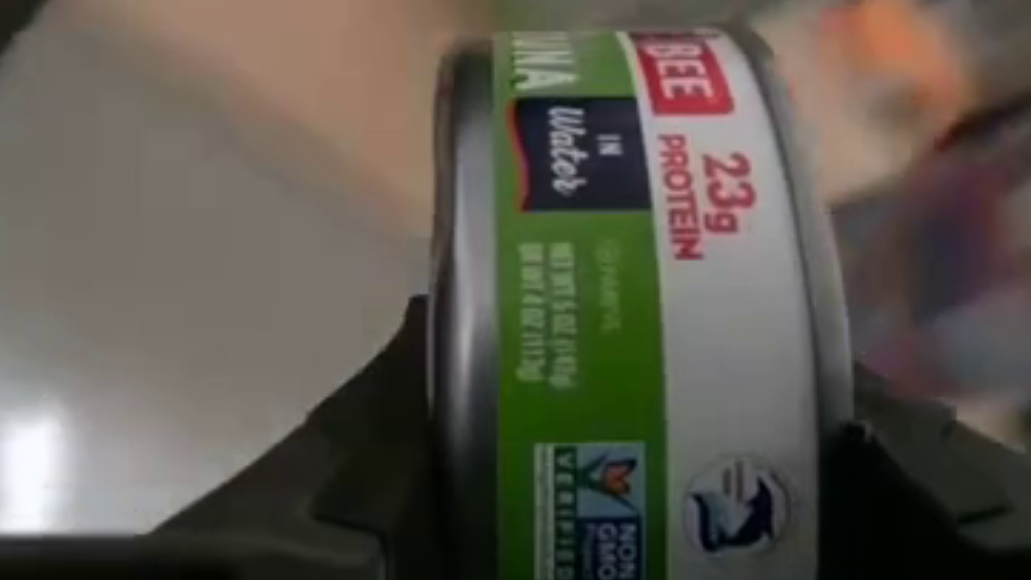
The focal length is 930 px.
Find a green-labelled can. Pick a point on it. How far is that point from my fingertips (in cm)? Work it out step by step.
Where the fingertips would meet: at (604, 346), depth ≈ 10.9 cm
Green-labelled can: at (644, 367), depth ≈ 7.3 cm
Ahead = object depth - fingertip depth = 7.3 - 10.9 = -3.6 cm
Right of the fingertips ≈ 0.0 cm
Down from the fingertips ≈ -0.4 cm
Straight-line distance = sqrt(ahead^2 + right^2 + down^2) = sqrt((-3.6)^2 + 0.0^2 + (-0.4)^2) = 3.6 cm
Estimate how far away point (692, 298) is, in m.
0.075
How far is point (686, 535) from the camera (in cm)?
7.1
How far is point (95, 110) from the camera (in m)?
0.323
